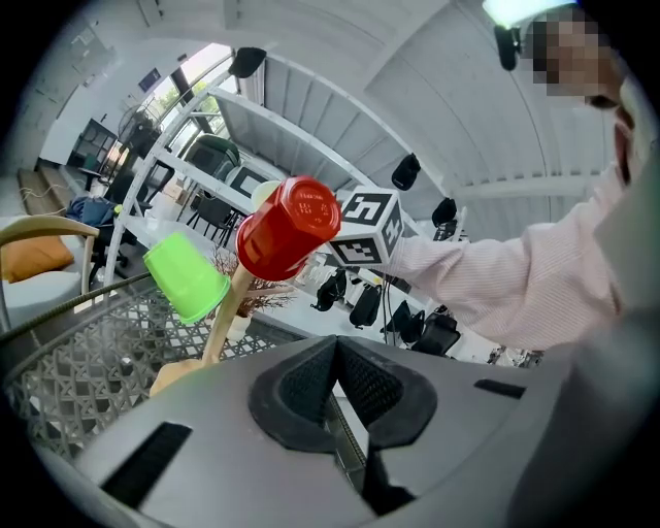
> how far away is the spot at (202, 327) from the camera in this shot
about 32.2 centimeters
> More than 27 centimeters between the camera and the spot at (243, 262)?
no
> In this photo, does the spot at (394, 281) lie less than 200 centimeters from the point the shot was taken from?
yes
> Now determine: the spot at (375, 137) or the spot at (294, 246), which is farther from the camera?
the spot at (375, 137)
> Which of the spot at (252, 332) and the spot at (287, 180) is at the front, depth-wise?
the spot at (287, 180)
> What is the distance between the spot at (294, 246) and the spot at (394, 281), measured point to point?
about 114.6 centimeters
